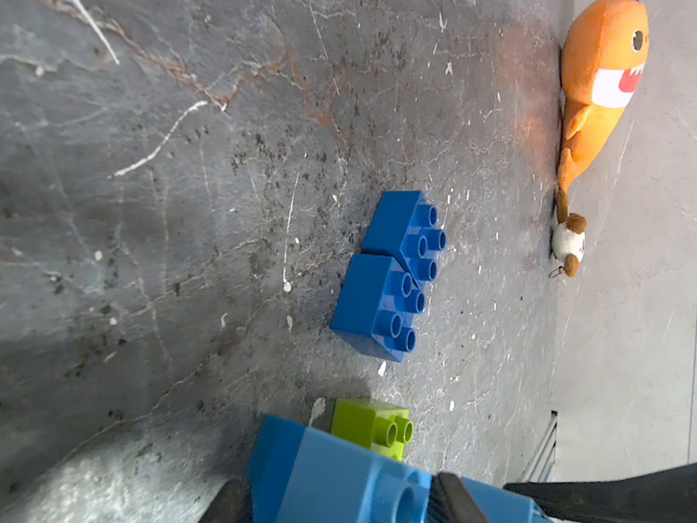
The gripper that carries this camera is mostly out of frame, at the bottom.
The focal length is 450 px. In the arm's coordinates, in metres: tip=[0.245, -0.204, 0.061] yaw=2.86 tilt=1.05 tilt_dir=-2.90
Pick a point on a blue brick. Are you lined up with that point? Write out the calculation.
Blue brick: pixel (405, 237)
Where the gripper would land if lowered straight down: (339, 507)
Error right in the image ≈ 0.089 m
Error up in the image ≈ 0.055 m
Image right, in the arm's axes = (cos(yaw), sin(yaw)) = (cos(2.86), sin(2.86)) = (-0.961, 0.278)
Image up, in the arm's axes = (-sin(yaw), cos(yaw)) = (-0.278, -0.961)
Move = error right · image right + error up · image up = 0.089 · (-0.961, 0.278) + 0.055 · (-0.278, -0.961) = (-0.101, -0.028) m
Target = tip + move = (0.245, -0.204) + (-0.101, -0.028) = (0.144, -0.232) m
Length of the move = √((-0.101)² + (-0.028)²) = 0.105 m
Lined up (within 0.02 m)? 0.105 ≥ 0.02, so no
